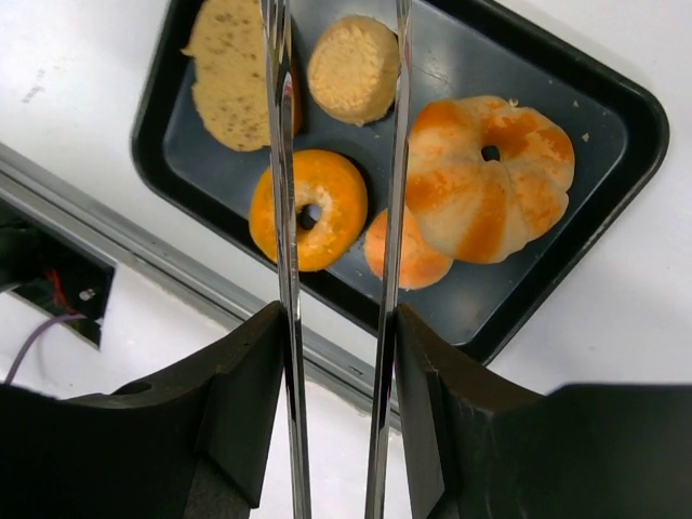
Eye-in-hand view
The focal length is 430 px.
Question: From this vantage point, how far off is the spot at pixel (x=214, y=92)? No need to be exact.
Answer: Roughly 31 cm.

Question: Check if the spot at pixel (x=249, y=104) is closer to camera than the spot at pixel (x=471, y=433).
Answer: No.

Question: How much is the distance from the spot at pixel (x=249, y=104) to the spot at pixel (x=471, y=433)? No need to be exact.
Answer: Roughly 31 cm.

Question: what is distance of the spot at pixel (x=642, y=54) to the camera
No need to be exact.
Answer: Roughly 26 cm.

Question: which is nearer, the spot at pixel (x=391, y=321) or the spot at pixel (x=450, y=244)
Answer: The spot at pixel (x=391, y=321).

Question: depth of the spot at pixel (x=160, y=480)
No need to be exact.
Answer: Roughly 6 cm.

